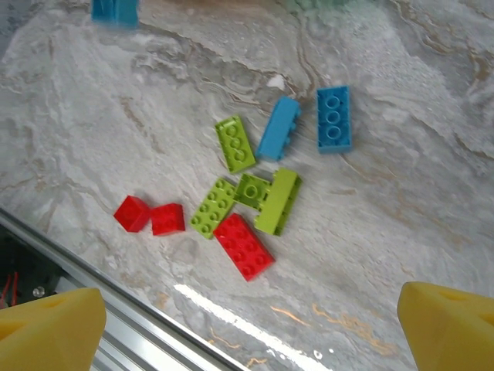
> Which way and how far, horizontally and vertically, to line the fingers up with the blue brick seen at (333, 100)?
[A] right by 8.5 centimeters and up by 2.1 centimeters
[B] left by 8.5 centimeters and down by 2.1 centimeters
[C] left by 8.5 centimeters and up by 2.1 centimeters
[D] right by 8.5 centimeters and down by 2.1 centimeters
[A]
> how far do the fingers have to go forward to get to the lime green lego seen at (234, 141)
[A] 99.4 centimeters
[B] 50.9 centimeters
[C] 26.0 centimeters
[C]
> In this picture, how far from the camera is the red lego seen at (251, 258)?
[A] 59.9 centimeters
[B] 29.6 centimeters
[C] 121.1 centimeters
[B]
> From the wrist camera view, is the lime green lego seen at (234, 141) on the gripper's left side?
[A] No
[B] Yes
[B]
